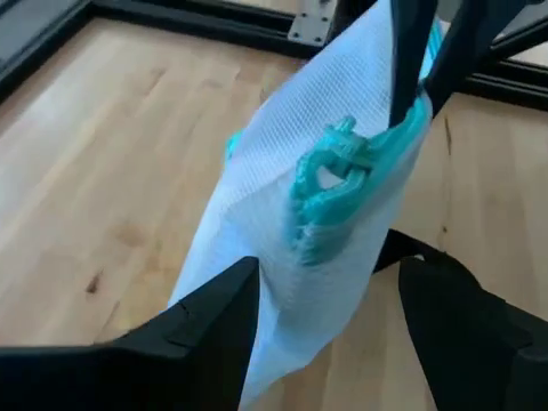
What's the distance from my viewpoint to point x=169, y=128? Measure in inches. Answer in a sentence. Seen from the camera, point x=169, y=128 lies at a depth of 16.8 inches.
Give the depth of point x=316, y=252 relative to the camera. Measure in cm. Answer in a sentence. The estimated depth of point x=316, y=252 from the camera is 12.9 centimeters.
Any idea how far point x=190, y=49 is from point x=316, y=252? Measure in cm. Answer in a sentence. The actual distance between point x=190, y=49 and point x=316, y=252 is close to 47.0 centimeters.
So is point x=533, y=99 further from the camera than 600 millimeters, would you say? No.
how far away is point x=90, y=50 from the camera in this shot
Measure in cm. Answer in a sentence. Point x=90, y=50 has a depth from the camera of 50.6 centimeters.
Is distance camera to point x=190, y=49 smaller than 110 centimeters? Yes.
